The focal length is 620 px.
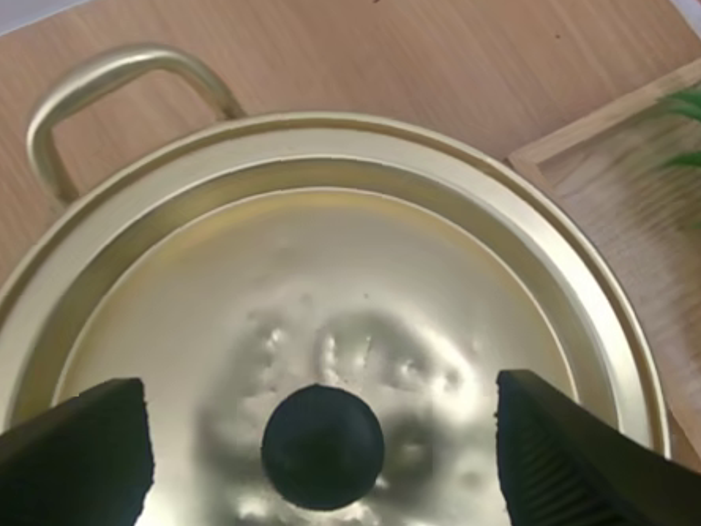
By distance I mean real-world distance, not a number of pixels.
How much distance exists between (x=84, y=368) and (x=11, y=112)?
14.1cm

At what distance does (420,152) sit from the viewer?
165 mm

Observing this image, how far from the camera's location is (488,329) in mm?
158

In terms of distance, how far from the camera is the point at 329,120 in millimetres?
166

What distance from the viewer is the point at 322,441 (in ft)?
0.400

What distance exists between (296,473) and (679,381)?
0.534ft

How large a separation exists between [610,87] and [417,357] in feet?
0.575

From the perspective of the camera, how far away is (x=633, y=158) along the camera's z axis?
242 millimetres

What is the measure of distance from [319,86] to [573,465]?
8.18 inches

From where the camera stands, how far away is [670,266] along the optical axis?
23.0 centimetres

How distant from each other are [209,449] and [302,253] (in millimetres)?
53

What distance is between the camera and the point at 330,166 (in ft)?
0.544

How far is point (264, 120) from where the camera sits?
0.164 m

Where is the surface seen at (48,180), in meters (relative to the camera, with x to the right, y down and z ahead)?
(-0.076, -0.021, 0.161)

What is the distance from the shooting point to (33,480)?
0.086 metres

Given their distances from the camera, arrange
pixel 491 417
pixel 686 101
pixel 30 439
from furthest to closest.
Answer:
1. pixel 686 101
2. pixel 491 417
3. pixel 30 439

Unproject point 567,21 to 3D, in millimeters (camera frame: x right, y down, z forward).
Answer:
(97, -108, 268)

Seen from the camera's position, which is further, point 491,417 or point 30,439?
point 491,417

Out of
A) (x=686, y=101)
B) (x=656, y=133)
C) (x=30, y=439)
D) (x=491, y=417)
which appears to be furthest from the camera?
(x=656, y=133)

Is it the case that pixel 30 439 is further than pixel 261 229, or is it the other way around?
pixel 261 229

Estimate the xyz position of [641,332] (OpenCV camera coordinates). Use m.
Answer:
(0.077, 0.018, 0.156)

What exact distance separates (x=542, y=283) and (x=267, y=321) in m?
0.073
